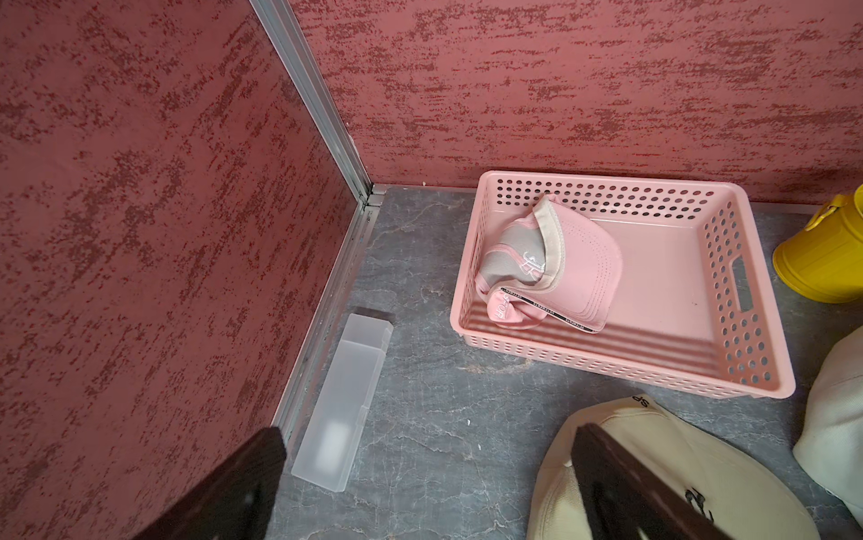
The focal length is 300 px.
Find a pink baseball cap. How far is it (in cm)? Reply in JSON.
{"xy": [573, 289], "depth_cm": 43.1}
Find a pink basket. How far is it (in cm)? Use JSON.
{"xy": [693, 334], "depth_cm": 39.5}
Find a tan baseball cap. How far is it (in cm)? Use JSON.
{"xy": [726, 484], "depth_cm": 30.9}
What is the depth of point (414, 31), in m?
0.395
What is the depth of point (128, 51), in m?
0.271
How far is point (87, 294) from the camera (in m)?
0.262
